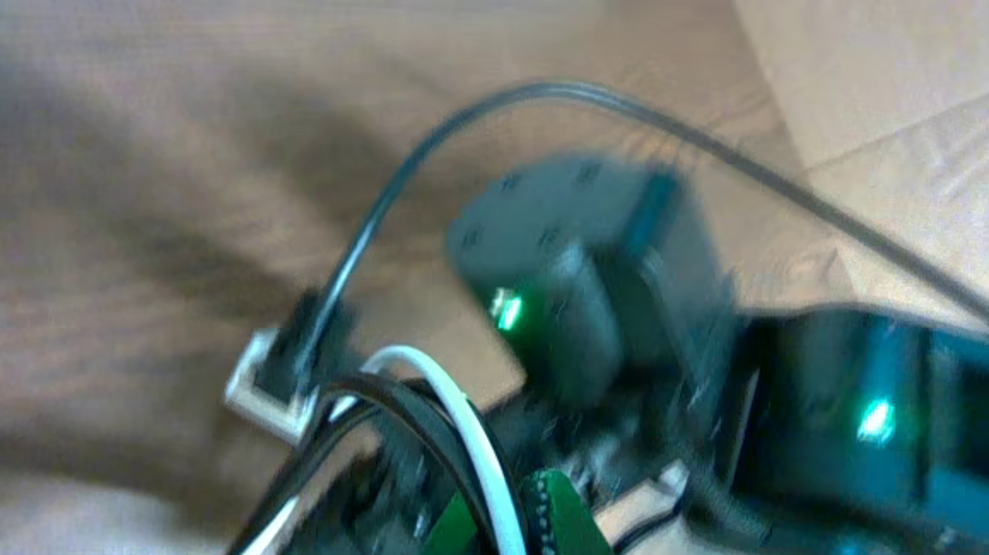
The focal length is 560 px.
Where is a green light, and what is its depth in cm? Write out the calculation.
Pixel: (878, 420)
Edges: (876, 400), (876, 443)
Span in the image = 443 - 400 = 43 px
True span ≈ 1.2 cm
Depth = focal length × true span / span in the image = 560 × 1.2 / 43 = 15.6 cm
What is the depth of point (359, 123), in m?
0.377
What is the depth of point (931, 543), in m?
0.140
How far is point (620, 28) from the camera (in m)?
0.601
